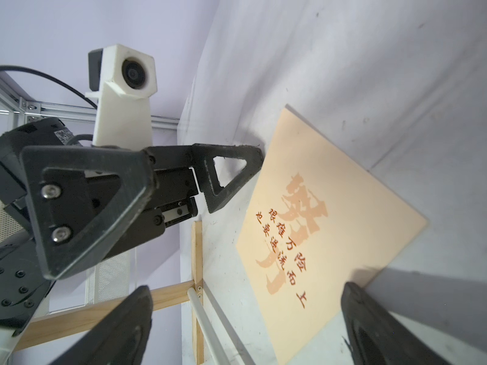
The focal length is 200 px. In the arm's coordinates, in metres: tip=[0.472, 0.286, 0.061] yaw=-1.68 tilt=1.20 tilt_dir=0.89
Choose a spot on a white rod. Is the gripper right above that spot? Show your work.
White rod: pixel (215, 346)
Where the gripper would land: (317, 279)
Gap right in the picture ≈ -0.135 m
Gap up in the picture ≈ -0.110 m
Picture right, in the arm's axes = (cos(yaw), sin(yaw)) = (cos(-1.68), sin(-1.68)) = (-0.109, -0.994)
Picture up, in the arm's axes = (-sin(yaw), cos(yaw)) = (0.994, -0.109)
Move = gap right · picture right + gap up · picture up = -0.135 · (-0.109, -0.994) + (-0.110) · (0.994, -0.109) = (-0.095, 0.146) m
Target = tip + move = (0.472, 0.286) + (-0.095, 0.146) = (0.377, 0.432) m
Distance to move = √((-0.095)² + 0.146²) = 0.174 m
Lined up (within 0.02 m)? 0.174 ≥ 0.02, so no
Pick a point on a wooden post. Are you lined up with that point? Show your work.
Wooden post: pixel (196, 224)
Where the gripper would land: (317, 279)
Gap right in the picture ≈ -0.266 m
Gap up in the picture ≈ -0.006 m (measured in the arm's xy plane; from this camera angle, the point appears above the landing spot)
Picture right, in the arm's axes = (cos(yaw), sin(yaw)) = (cos(-1.68), sin(-1.68)) = (-0.109, -0.994)
Picture up, in the arm's axes = (-sin(yaw), cos(yaw)) = (0.994, -0.109)
Move = gap right · picture right + gap up · picture up = -0.266 · (-0.109, -0.994) + (-0.006) · (0.994, -0.109) = (0.023, 0.265) m
Target = tip + move = (0.472, 0.286) + (0.023, 0.265) = (0.495, 0.551) m
Distance to move = √(0.023² + 0.265²) = 0.266 m
Lined up (within 0.02 m)? 0.266 ≥ 0.02, so no
